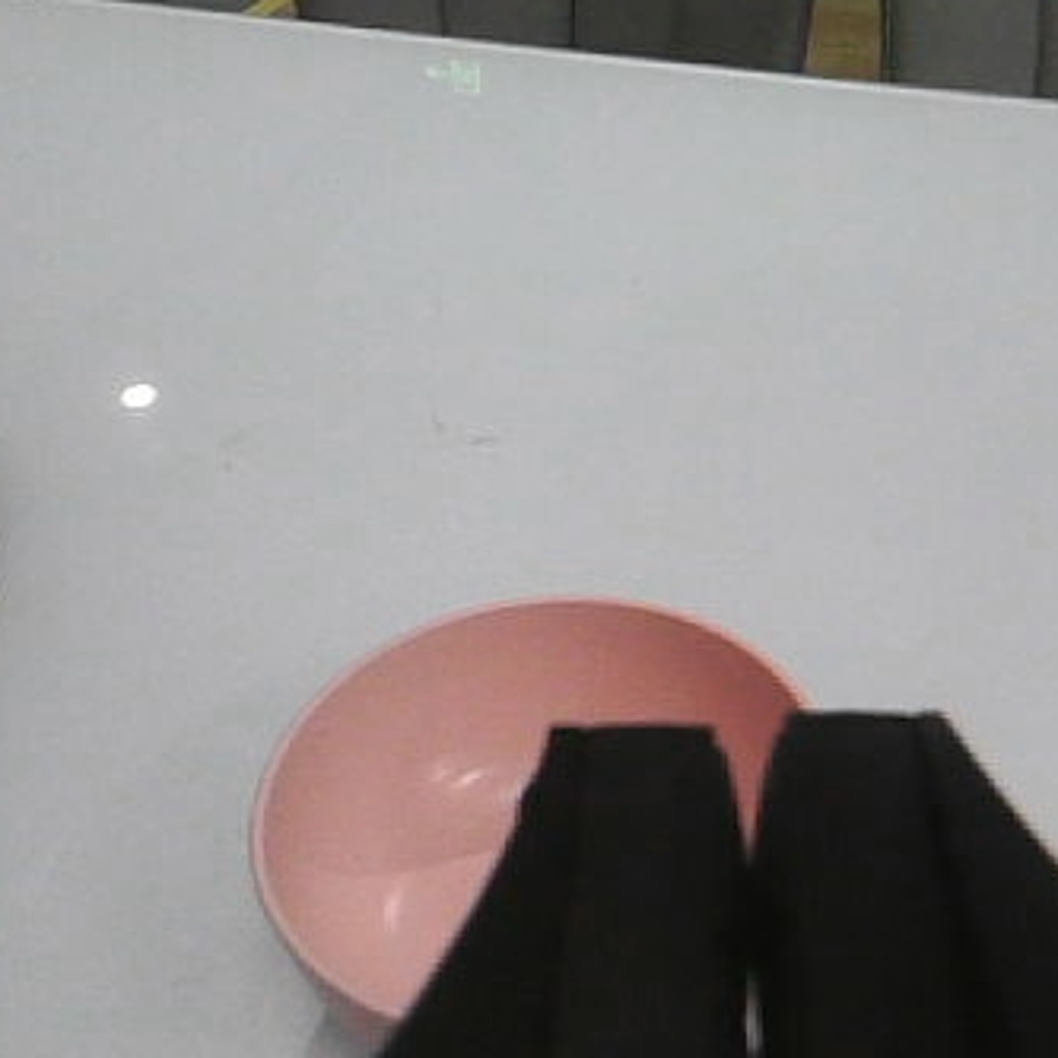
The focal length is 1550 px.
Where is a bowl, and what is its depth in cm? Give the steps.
Location: (386, 805)
Endpoints: (264, 907), (737, 639)
Size in pixels = sqrt((737 - 264)^2 + (907 - 639)^2) = 544 px
Physical size: about 13.2 cm
Depth = focal length * physical size / size in pixels = 1550 * 13.2 / 544 = 37.6 cm
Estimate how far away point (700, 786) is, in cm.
10.4
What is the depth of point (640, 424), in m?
0.60
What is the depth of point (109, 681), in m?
0.48
